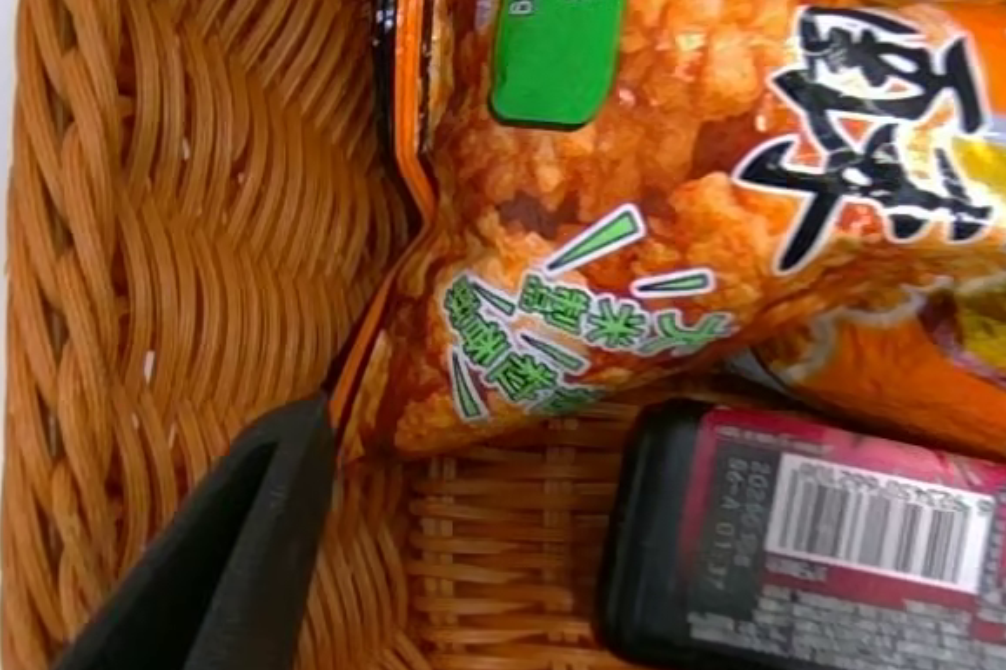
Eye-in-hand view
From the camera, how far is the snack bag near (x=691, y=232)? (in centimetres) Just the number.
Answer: 14.9
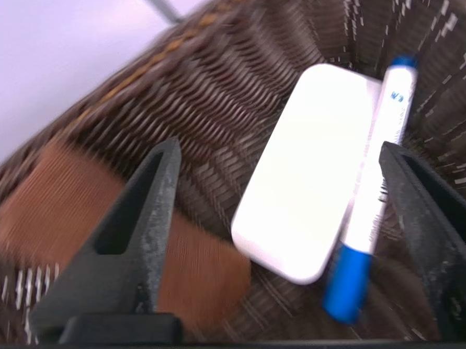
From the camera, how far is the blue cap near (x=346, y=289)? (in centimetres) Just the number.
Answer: 18.2
